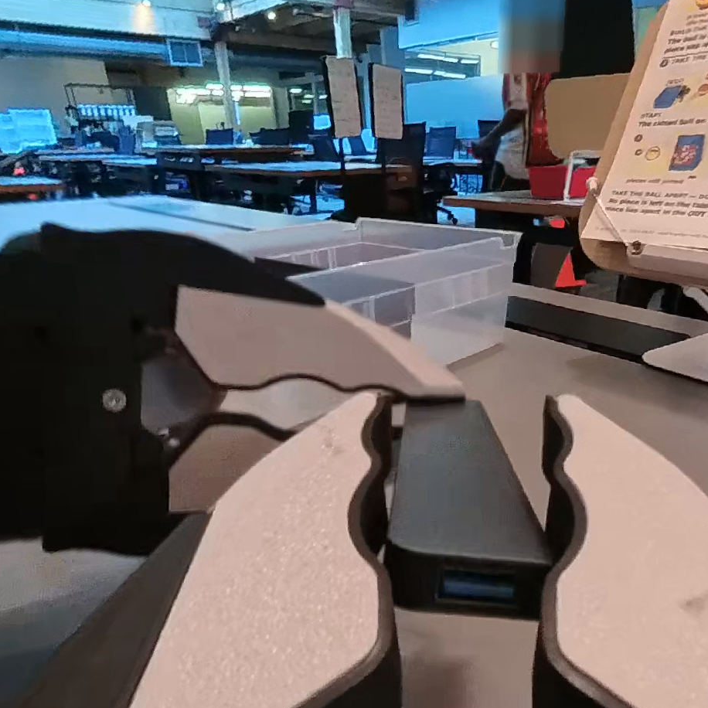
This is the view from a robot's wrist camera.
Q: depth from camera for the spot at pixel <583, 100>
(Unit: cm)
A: 201.2 centimeters
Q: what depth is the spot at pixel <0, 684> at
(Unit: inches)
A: 9.3 inches
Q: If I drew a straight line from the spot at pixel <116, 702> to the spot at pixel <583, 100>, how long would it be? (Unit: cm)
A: 225.1 centimeters
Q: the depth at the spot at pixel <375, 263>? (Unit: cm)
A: 44.9 centimeters
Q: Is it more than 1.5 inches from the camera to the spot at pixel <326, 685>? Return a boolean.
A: true
